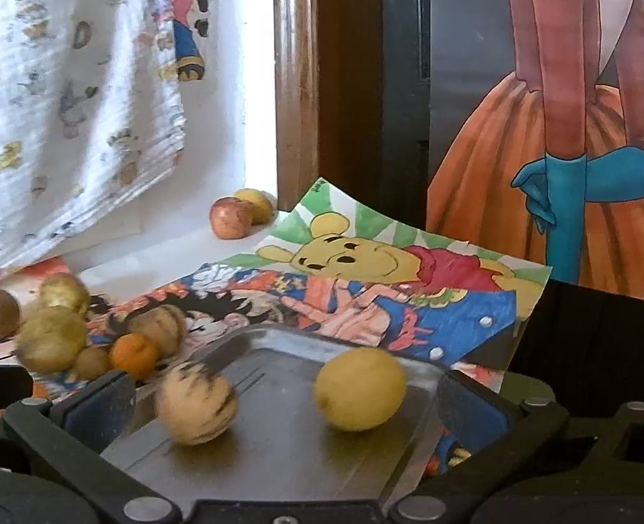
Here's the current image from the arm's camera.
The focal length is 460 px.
Prompt: How far is the point at (281, 459) located from the point at (120, 387) in millimeters? Answer in a sentence.
Response: Taking depth into account, the point at (281, 459) and the point at (120, 387) are 192 mm apart.

Prompt: Give me the direct distance from the point at (578, 199) to the point at (323, 223). I need it in millimeters. Answer in a sentence.
Response: The Euclidean distance from the point at (578, 199) to the point at (323, 223) measures 430 mm.

Prompt: At what distance from the camera does the point at (86, 9) appear in millimeters? Answer in a sentence.
Response: Looking through the camera, the point at (86, 9) is about 445 mm away.

Prompt: Find the depth of the point at (99, 32). I need it in millimeters. Answer in a sentence.
Response: Along the camera's viewing axis, the point at (99, 32) is 475 mm out.

Prompt: How far does the point at (99, 32) sit from the point at (86, 9) in millimeters? Reply in plain English.
Response: Straight-line distance, the point at (86, 9) to the point at (99, 32): 37 mm.

Prompt: In this picture, how far from the camera is the point at (120, 387) in millimeters? Answer in a sentence.
Response: The estimated depth of the point at (120, 387) from the camera is 108 mm.

